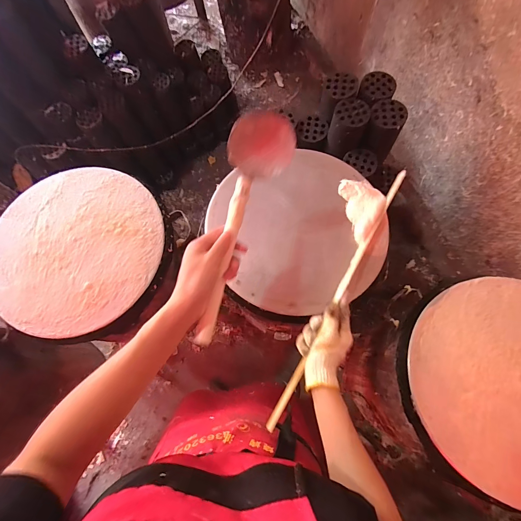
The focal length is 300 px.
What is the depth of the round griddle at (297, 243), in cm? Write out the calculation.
Edges: (204, 230), (388, 230)
Actual size ≈ 37.6 cm
Size in pixels = 388 - 204 = 184 px
Depth = focal length · actual size / size in pixels = 300 · 37.6 / 184 = 61.3 cm
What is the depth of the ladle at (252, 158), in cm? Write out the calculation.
Edges: (272, 111), (195, 344)
Actual size ≈ 34.4 cm
Size in pixels = √((272 - 195)² + (344 - 111)²) = 245 px
Depth = focal length · actual size / size in pixels = 300 · 34.4 / 245 = 42.1 cm
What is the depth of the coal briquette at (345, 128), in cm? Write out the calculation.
Edges: (357, 97), (338, 158)
Actual size ≈ 18.6 cm
Size in pixels = √((357 - 338)² + (158 - 97)²) = 64 px
Depth = focal length · actual size / size in pixels = 300 · 18.6 / 64 = 87.2 cm
